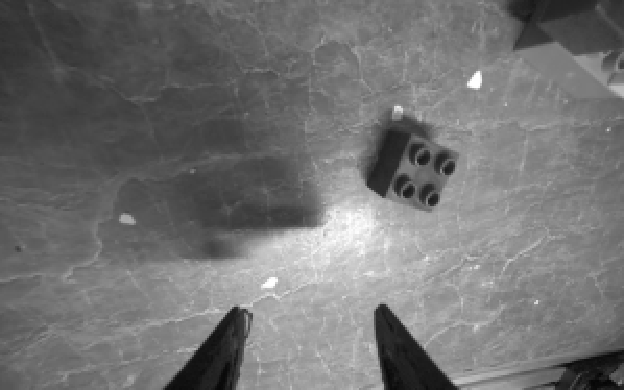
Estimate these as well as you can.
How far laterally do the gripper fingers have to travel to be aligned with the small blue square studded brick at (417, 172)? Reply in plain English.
About 52 mm to the right, I think.
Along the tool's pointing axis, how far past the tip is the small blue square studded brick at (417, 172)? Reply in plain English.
38 mm or so.
